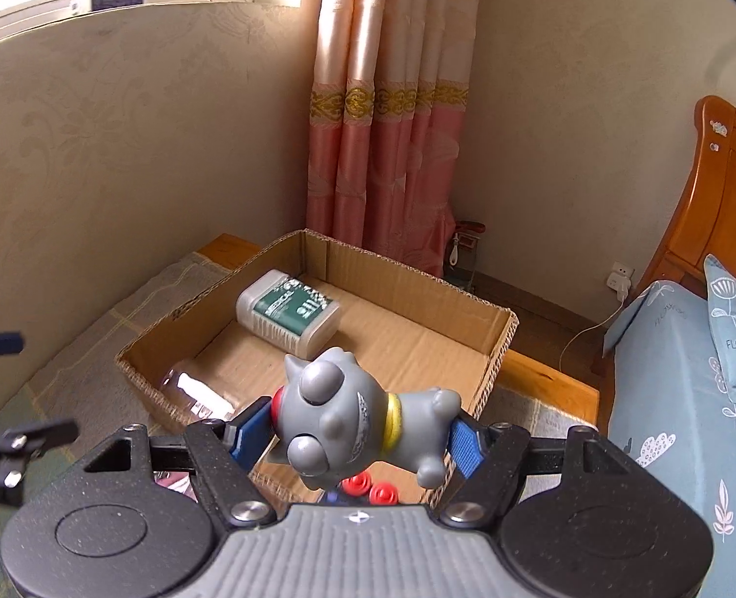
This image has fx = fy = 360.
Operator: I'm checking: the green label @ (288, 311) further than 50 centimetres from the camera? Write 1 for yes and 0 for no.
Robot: 0
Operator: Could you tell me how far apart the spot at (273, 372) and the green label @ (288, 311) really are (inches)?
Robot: 2.2
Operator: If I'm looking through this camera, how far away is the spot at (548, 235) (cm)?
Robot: 114.3
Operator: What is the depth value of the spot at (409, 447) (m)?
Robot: 0.114
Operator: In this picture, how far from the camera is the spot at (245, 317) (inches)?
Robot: 13.0
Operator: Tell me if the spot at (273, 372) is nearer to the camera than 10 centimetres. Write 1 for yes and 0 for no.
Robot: 0
